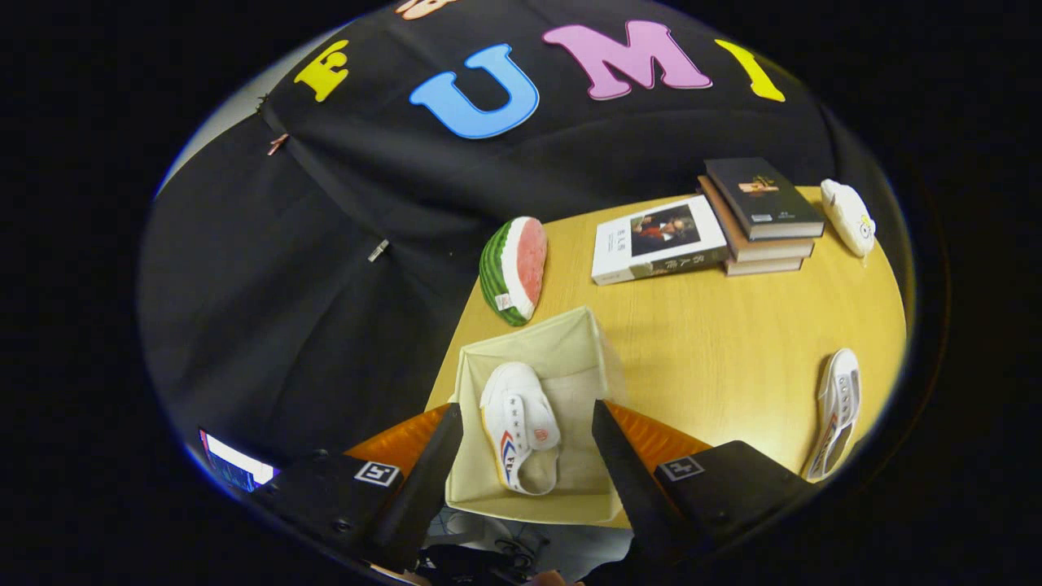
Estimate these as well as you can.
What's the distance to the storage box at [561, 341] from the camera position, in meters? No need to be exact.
~0.34 meters
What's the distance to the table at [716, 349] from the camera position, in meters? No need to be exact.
~0.34 meters
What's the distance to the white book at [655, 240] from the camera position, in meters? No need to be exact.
~0.46 meters
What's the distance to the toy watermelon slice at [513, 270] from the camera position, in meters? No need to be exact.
~0.55 meters
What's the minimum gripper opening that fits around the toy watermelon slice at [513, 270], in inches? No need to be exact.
~6 inches
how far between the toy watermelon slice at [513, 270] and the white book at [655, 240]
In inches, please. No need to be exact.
~12 inches
